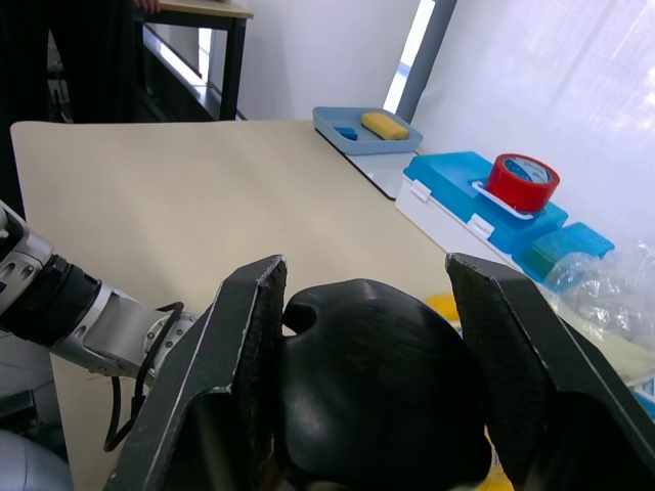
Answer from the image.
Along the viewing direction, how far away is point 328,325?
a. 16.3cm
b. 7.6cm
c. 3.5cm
b.

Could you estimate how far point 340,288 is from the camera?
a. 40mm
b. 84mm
b.

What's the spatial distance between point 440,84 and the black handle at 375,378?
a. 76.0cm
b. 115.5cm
b.

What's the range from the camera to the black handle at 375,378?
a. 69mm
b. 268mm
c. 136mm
a.

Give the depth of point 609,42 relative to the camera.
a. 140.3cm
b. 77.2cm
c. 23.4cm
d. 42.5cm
b.

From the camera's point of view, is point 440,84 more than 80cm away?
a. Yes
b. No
a.

